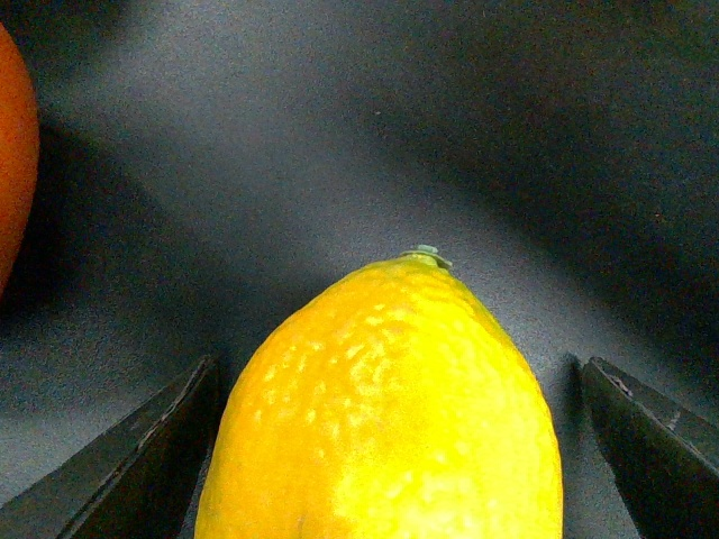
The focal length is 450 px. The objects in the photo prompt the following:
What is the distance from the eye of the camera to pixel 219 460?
7.1cm

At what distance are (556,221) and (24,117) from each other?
12.1 cm

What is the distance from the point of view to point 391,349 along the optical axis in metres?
0.065

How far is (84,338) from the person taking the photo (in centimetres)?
10.6

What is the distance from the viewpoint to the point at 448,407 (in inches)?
2.46

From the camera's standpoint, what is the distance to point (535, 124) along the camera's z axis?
4.67 inches

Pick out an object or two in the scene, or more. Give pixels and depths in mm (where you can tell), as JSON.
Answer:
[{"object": "lemon", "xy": [388, 405], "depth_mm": 62}, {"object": "orange", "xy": [14, 157]}]

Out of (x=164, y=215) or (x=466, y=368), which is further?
(x=164, y=215)

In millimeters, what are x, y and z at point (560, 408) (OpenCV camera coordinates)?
(47, 31, 104)

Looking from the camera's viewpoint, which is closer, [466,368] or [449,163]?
[466,368]

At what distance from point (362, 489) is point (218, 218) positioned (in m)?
0.077

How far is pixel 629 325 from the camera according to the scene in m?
0.108

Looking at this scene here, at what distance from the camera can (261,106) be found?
0.118m

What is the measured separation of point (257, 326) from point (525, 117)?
89mm

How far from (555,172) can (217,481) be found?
10.5 centimetres

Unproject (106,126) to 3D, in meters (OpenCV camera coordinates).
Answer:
(-0.066, -0.039, 0.116)

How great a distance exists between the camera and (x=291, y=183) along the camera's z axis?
0.114 m
